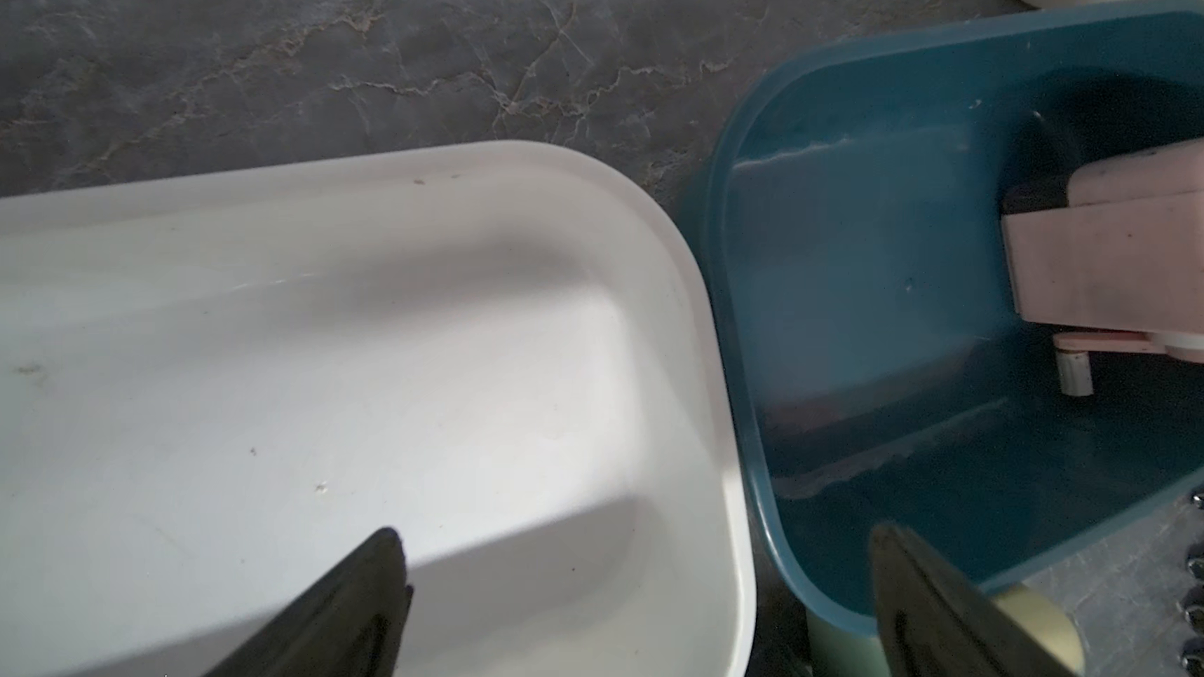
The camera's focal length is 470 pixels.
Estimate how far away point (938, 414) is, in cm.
21.9
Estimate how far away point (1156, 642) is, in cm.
26.5
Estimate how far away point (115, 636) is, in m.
0.144
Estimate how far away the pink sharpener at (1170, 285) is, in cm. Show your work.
True size ~ 7.8 cm
Edge pixels: (1143, 150), (1186, 360)
Apparent size = sqrt((1186 - 1143)**2 + (360 - 150)**2) = 214 px
Distance from the camera = focal length * true size / apparent size = 470 * 7.8 / 214 = 17.1 cm
